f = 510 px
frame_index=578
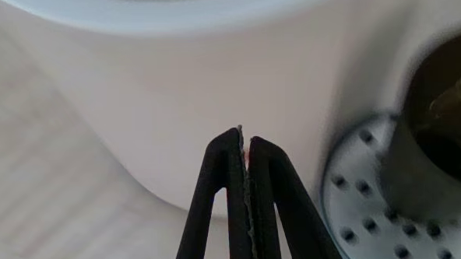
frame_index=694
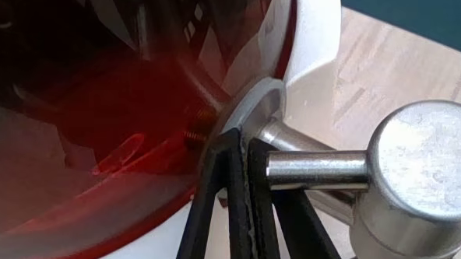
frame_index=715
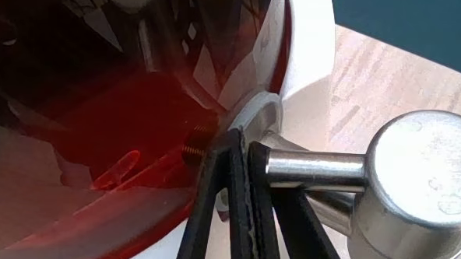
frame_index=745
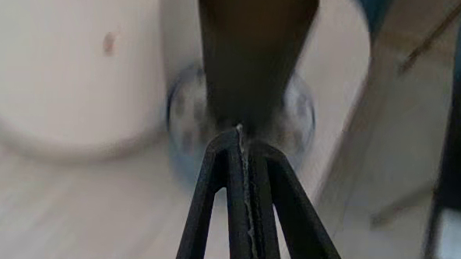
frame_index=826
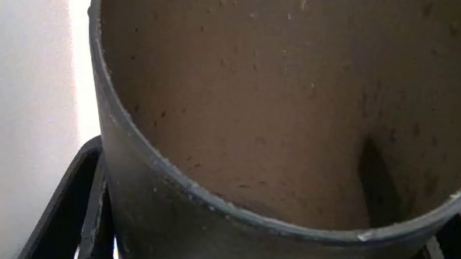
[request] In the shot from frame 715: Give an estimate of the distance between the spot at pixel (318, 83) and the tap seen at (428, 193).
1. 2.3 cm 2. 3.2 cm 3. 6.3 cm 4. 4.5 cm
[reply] 3
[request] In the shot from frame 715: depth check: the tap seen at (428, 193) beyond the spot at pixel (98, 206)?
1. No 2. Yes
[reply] 1
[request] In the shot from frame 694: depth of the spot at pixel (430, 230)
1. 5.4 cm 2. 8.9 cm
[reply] 2
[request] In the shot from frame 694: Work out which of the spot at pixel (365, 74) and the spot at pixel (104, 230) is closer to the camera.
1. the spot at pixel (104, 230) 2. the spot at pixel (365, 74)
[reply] 1
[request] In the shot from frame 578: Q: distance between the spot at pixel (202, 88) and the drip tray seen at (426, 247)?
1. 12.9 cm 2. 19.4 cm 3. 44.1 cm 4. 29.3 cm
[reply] 2
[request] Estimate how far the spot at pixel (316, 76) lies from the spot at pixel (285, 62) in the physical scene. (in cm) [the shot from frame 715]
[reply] 1.1 cm
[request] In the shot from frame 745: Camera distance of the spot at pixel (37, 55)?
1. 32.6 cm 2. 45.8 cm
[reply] 1
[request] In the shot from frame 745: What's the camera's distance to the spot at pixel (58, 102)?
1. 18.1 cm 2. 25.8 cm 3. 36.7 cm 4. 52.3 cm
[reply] 3
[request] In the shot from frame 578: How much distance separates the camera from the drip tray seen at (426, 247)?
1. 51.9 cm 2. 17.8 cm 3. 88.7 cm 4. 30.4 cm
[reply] 4
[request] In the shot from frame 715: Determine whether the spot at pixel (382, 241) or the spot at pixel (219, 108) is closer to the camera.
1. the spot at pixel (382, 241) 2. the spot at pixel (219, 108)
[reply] 1
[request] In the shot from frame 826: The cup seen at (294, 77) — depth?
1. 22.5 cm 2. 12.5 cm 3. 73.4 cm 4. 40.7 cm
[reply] 2
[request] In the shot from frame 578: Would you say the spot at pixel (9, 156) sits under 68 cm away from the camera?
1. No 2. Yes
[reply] 2
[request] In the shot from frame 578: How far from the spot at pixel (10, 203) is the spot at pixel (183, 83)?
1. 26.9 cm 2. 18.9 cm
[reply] 1
